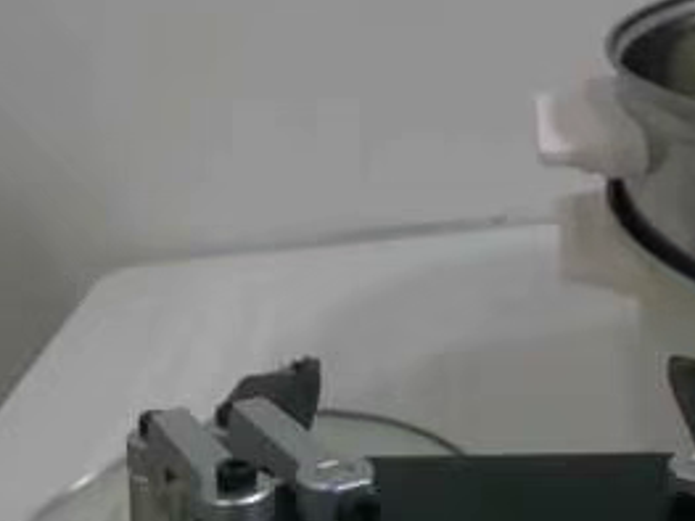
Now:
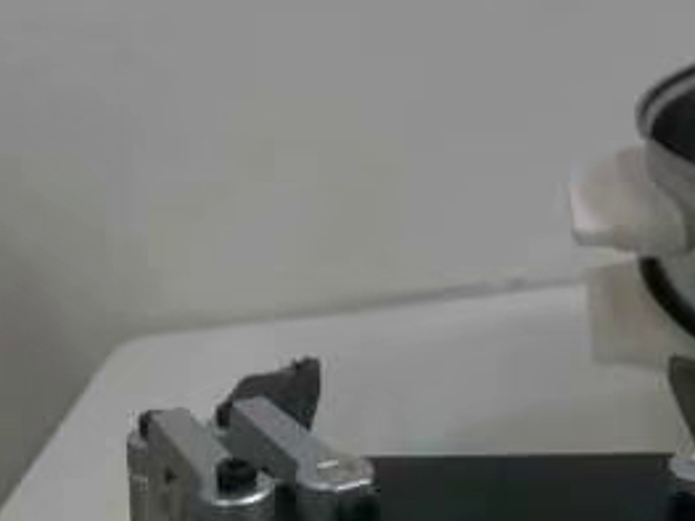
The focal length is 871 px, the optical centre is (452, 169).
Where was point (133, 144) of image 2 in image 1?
[117, 75]
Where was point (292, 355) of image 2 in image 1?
[274, 286]
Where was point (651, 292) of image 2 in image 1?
[621, 215]
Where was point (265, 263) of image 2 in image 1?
[249, 196]
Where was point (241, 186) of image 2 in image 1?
[226, 119]
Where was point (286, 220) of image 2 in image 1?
[270, 154]
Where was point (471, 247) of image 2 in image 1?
[453, 183]
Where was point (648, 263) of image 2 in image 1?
[613, 185]
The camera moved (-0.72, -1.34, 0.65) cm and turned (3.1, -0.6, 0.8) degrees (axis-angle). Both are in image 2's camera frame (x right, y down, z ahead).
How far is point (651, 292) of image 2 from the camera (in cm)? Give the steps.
In image 1: (621, 215)
Lens distortion: small
Without the rotation = (621, 215) rotated by (-3.1, 0.6, -0.8) degrees = (632, 260)
Disparity in y = 260 − 292 = -32 px
Pixels from centre = 260 − 169 = 91 px
Depth = (focal length × move down − pixels from centre × move ahead) / disparity = (871 × (-1.34) − 91 × 0.65) / (-32) = (-1167.14 − 59.15) / (-32) = -1226.29 / (-32) = 38.3 cm
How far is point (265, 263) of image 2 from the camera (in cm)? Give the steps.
In image 1: (249, 196)
Lens distortion: small
Without the rotation = (249, 196) rotated by (-3.1, 0.6, -0.8) degrees = (259, 246)
Disparity in y = 246 − 263 = -17 px
Pixels from centre = 246 − 169 = 77 px
Depth = (focal length × move down − pixels from centre × move ahead) / disparity = (871 × (-1.34) − 77 × 0.65) / (-17) = (-1167.14 − 50.05) / (-17) = -1217.19 / (-17) = 71.6 cm
